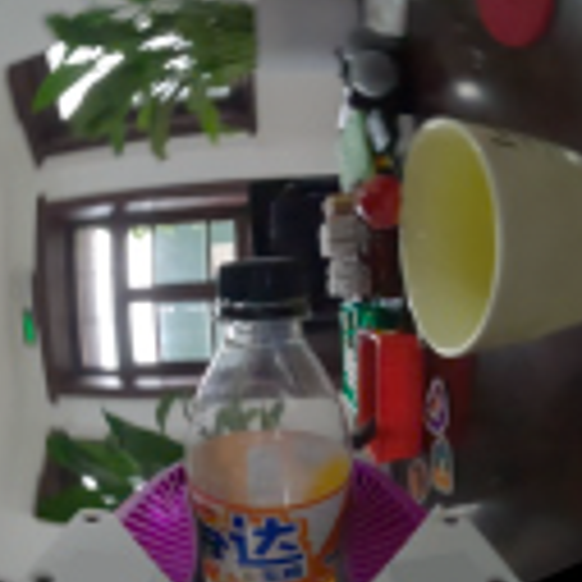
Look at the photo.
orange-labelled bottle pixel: (268,428)
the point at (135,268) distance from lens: 145 inches
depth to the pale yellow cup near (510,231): 4 inches
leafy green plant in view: Yep
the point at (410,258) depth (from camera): 8 inches
